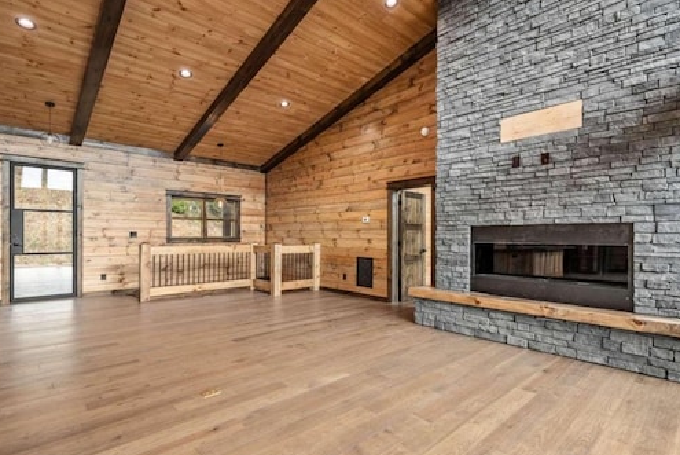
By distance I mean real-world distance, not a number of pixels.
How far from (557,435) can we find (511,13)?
3845mm

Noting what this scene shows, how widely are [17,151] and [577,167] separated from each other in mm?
7594

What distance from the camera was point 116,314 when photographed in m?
4.87

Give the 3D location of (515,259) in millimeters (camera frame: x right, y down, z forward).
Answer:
(1876, 343, 3812)

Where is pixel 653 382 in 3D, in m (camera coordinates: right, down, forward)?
(2.32, 1.15, 2.59)

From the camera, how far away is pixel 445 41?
14.3ft

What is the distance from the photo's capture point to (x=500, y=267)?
394 cm

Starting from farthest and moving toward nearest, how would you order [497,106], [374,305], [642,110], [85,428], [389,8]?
[374,305], [389,8], [497,106], [642,110], [85,428]

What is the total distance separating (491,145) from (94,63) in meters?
4.71

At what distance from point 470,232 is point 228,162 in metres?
5.76

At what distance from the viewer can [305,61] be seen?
526cm

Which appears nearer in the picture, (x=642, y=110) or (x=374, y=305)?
(x=642, y=110)

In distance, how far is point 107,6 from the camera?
3.78 meters

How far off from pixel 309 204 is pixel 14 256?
189 inches

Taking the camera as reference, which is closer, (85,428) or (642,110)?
(85,428)

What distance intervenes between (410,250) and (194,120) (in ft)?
14.1

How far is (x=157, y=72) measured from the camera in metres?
5.03

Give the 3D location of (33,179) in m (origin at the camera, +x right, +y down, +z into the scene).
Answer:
(-4.99, -0.77, 6.07)

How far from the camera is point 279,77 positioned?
5.52 m

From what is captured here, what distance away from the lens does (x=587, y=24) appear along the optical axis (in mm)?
3258

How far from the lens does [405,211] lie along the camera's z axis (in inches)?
237

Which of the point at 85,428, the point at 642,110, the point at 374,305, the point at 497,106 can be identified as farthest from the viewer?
the point at 374,305

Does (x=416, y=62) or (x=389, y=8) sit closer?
(x=389, y=8)
